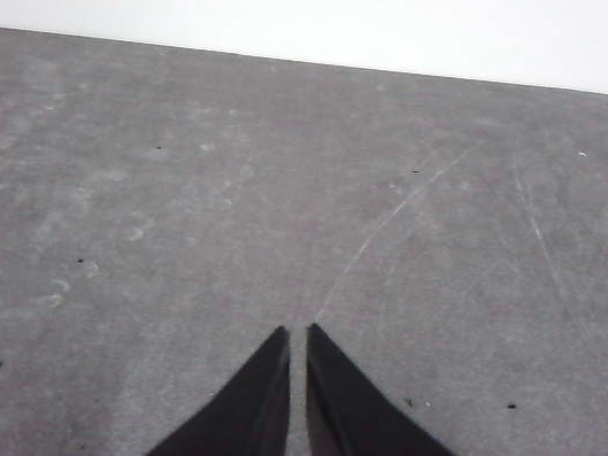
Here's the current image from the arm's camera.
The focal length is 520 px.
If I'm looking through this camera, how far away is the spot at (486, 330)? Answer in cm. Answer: 31.0 cm.
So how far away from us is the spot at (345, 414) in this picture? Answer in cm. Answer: 8.3 cm.
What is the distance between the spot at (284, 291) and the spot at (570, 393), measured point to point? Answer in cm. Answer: 16.4 cm.
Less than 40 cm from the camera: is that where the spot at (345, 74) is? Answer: No.
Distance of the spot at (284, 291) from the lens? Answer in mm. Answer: 313 mm.
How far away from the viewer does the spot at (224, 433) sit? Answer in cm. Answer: 7.8 cm.
